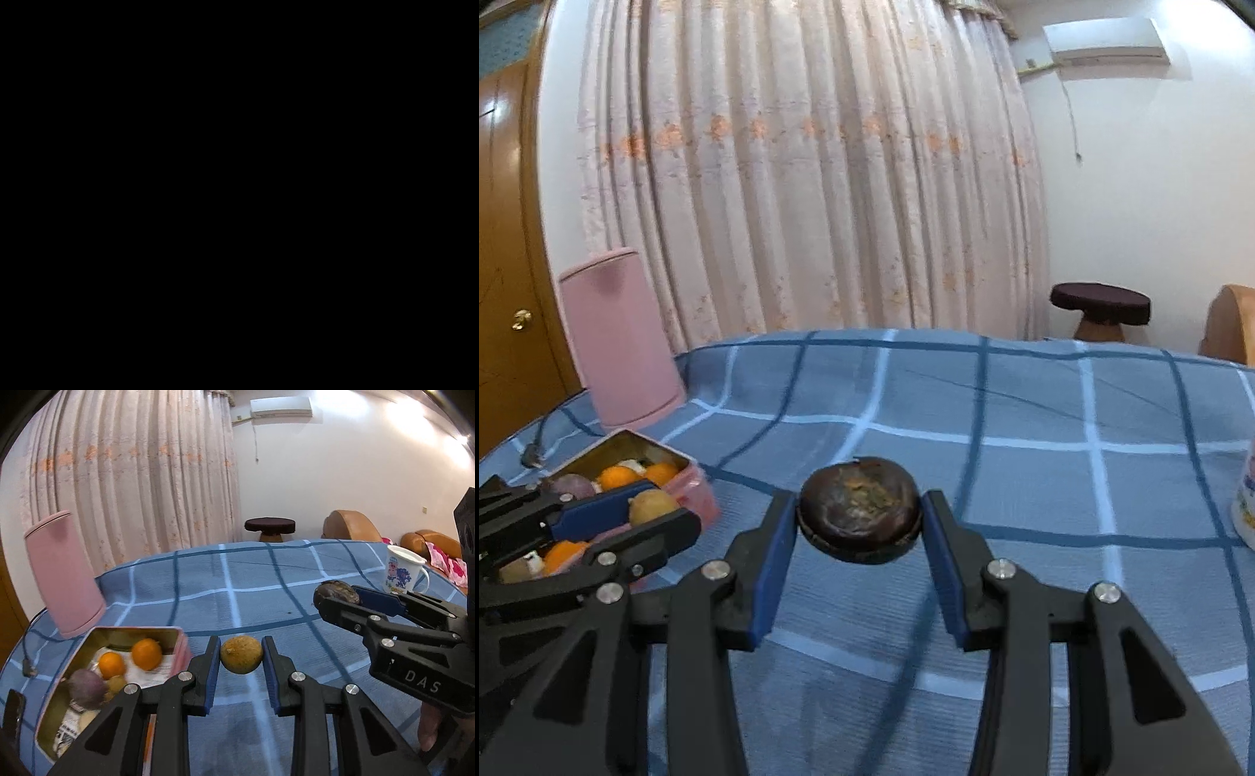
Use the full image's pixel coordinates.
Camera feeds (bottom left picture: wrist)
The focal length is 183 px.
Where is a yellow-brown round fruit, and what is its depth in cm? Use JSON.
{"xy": [241, 655], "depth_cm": 10.2}
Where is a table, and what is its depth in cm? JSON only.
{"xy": [267, 580], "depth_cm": 35.9}
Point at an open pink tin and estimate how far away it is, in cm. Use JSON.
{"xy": [181, 642], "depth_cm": 17.4}
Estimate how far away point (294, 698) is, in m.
0.067
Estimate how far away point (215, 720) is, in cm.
14.3
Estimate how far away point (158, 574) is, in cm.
35.8
